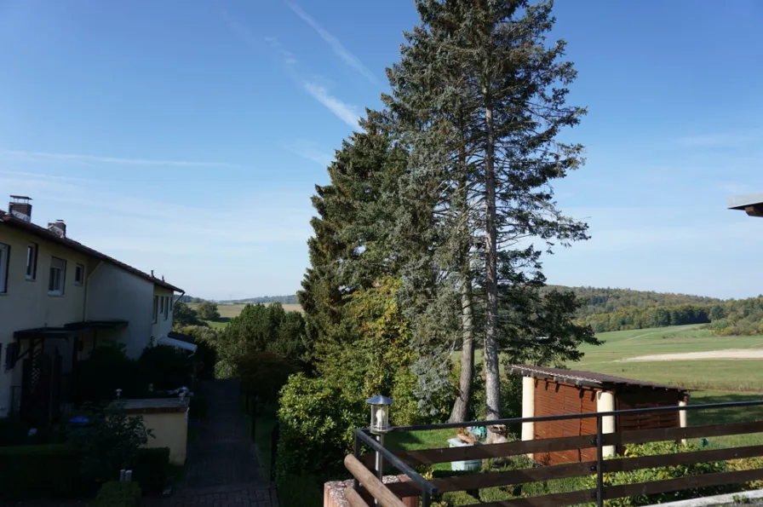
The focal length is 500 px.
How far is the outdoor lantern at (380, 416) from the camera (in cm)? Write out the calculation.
Edges: (379, 394), (379, 433)
Actual span ≈ 36.0 cm
Span in the image = 433 − 394 = 39 px
Distance from the camera = focal length × actual span ÷ span in the image = 500 × 36.0 ÷ 39 = 461.5 cm
